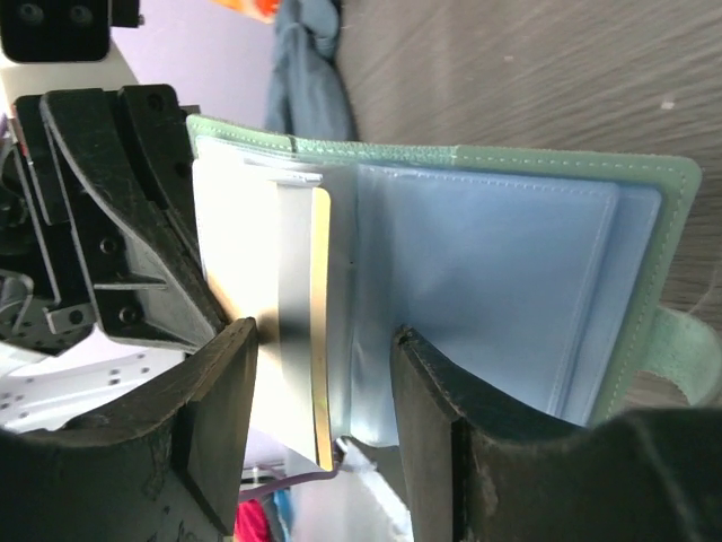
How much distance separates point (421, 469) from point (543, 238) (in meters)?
0.058

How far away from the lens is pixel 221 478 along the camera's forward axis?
0.331 ft

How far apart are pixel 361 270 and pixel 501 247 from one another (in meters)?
0.041

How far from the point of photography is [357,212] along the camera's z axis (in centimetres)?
13.8

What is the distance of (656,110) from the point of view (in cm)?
16.3

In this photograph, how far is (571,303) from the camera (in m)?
0.115

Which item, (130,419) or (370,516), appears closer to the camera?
(130,419)

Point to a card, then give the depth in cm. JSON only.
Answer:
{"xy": [317, 282], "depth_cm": 12.8}

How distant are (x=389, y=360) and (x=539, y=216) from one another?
60 millimetres

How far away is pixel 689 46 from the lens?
153mm

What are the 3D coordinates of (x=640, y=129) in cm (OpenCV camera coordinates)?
(9.4, -4.8, 16.9)

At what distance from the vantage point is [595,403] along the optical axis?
0.389 ft

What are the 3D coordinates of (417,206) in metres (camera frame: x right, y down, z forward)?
(0.015, -0.017, 0.128)

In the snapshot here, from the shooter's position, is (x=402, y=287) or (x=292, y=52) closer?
(x=402, y=287)

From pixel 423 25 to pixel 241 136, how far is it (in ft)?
0.727

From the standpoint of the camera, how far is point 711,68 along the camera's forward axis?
0.147 meters

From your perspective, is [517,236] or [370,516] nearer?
[517,236]

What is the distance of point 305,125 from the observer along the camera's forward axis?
495 millimetres
